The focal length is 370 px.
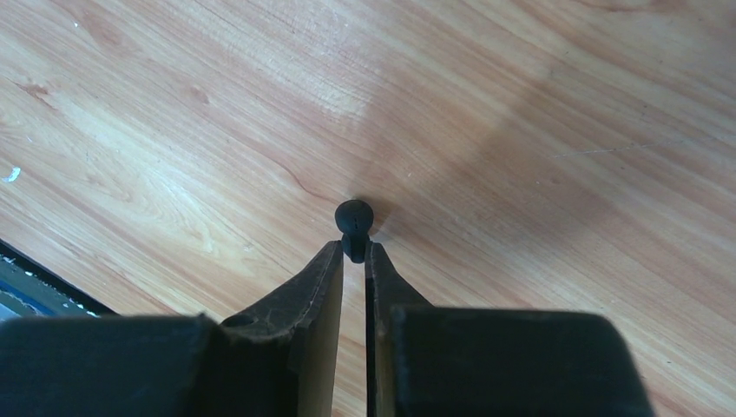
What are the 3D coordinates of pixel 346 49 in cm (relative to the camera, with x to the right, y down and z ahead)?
(-0.6, -5.2, 12.4)

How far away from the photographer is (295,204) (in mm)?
173

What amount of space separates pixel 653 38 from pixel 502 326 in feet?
0.335

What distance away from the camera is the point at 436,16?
0.358 ft

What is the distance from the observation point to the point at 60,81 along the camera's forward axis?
18.4 centimetres

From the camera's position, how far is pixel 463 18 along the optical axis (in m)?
0.107

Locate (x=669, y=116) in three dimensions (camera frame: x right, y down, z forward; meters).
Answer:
(0.085, -0.025, 0.102)

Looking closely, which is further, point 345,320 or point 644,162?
point 345,320

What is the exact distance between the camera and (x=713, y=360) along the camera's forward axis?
5.52 inches

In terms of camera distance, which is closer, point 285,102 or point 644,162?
point 644,162

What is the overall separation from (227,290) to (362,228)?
0.418ft

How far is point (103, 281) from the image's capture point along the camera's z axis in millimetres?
300

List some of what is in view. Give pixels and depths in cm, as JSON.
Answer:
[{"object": "black earbud", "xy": [354, 217], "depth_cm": 15.5}]

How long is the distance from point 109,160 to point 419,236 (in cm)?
17.7

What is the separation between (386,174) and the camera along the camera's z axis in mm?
146

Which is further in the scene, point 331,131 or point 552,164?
point 331,131

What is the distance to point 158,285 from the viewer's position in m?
0.269

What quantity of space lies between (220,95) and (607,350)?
0.157m
